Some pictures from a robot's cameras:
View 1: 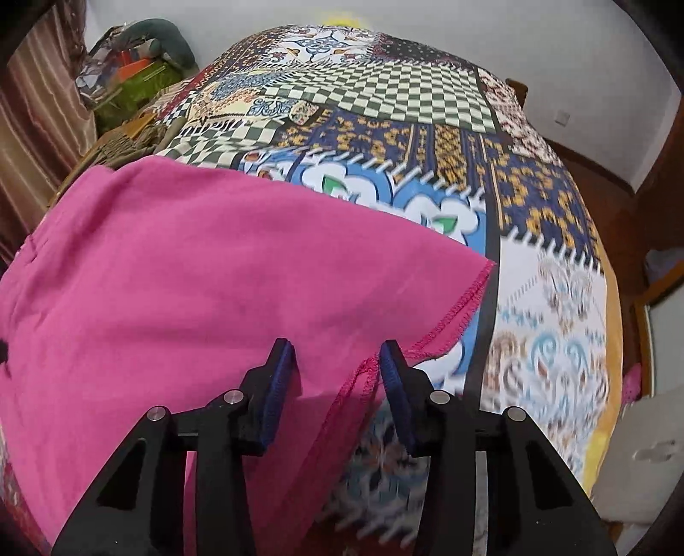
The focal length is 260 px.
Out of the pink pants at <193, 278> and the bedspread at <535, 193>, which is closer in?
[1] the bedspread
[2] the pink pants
2
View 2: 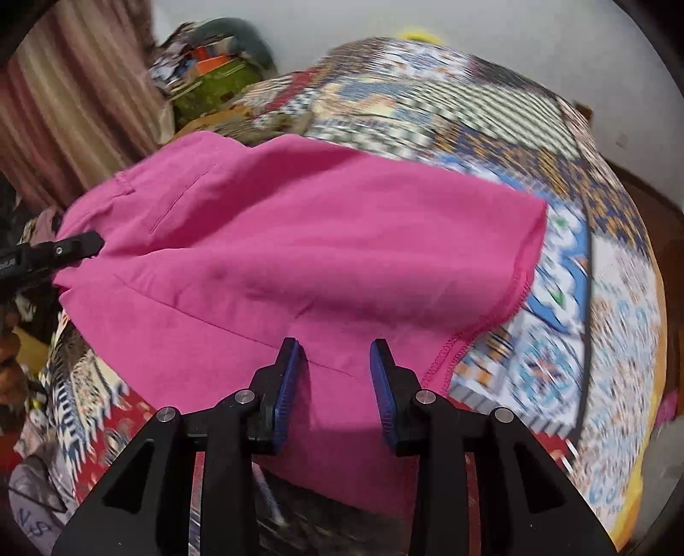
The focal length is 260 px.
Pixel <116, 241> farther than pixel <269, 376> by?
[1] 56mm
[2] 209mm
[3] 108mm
1
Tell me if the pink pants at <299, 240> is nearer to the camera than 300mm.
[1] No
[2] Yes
2
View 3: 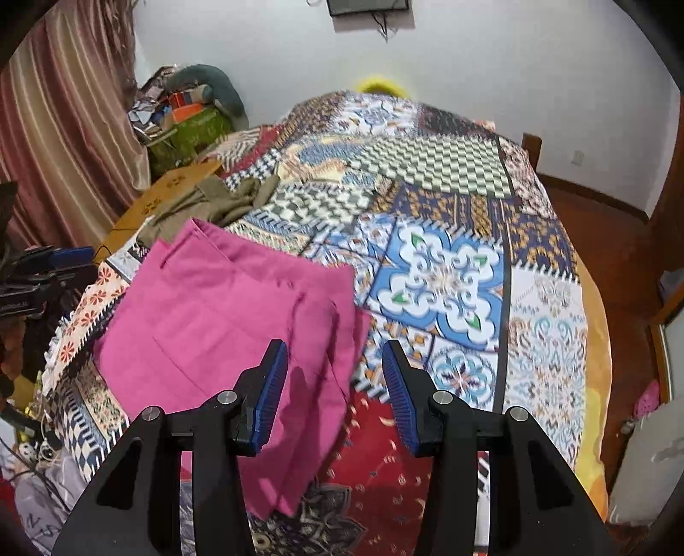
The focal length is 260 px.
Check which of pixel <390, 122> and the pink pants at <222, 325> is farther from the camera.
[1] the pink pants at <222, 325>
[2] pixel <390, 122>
2
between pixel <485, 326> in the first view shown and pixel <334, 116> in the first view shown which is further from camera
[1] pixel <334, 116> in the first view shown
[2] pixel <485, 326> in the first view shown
1
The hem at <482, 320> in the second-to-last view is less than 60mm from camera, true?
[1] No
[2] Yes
1
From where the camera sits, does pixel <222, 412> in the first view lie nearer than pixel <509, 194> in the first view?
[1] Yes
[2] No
1
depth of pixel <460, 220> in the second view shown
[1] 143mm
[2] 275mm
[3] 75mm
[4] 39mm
1
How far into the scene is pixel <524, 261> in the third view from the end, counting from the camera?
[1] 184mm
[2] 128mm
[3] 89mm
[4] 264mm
2
